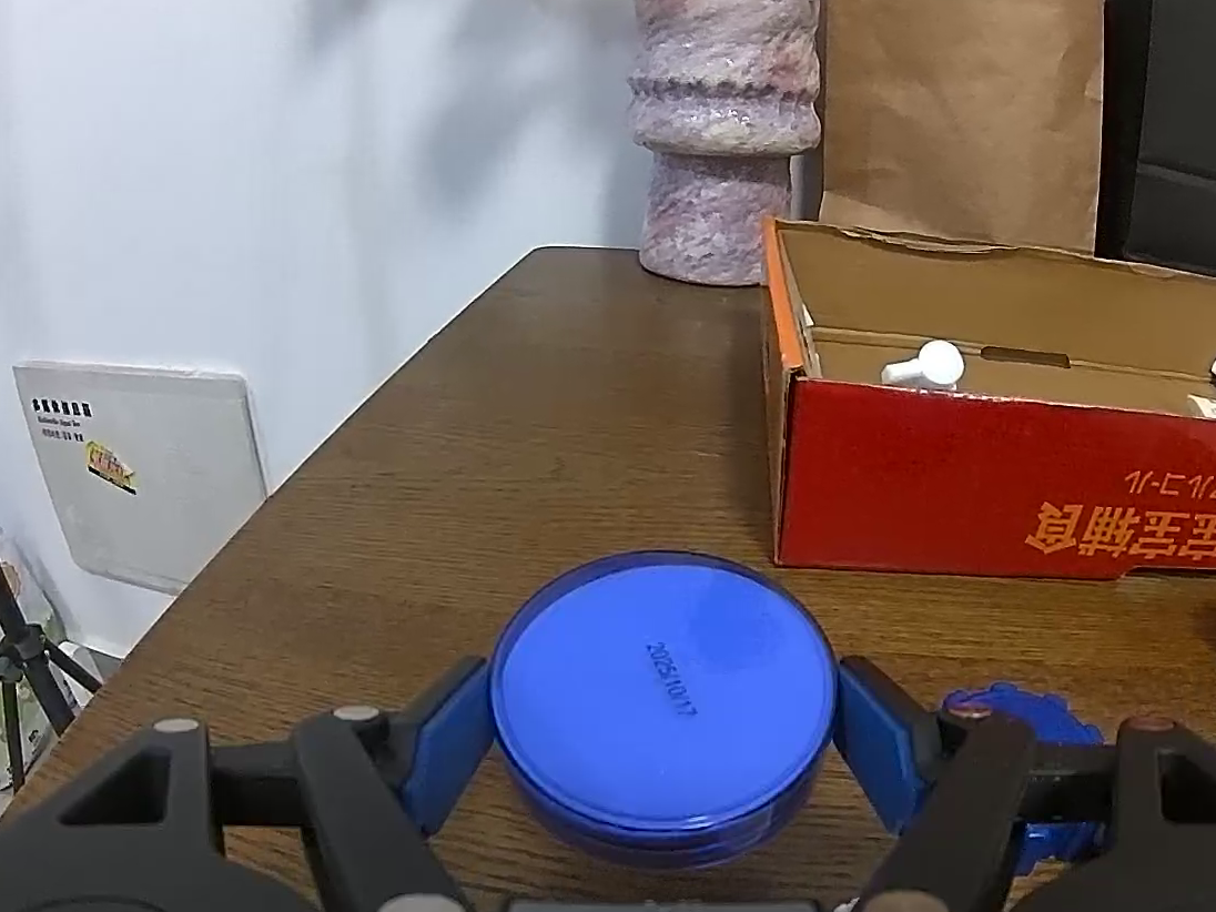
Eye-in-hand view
Q1. When carrying the round blue container at <661, 689> past obstacles, does the arm need less clearance than with the purple vase?
A1. yes

Q2. If the arm's fingers were set just wide enough for the purple vase, would they be too wide for the round blue container at <661, 689>?
A2. yes

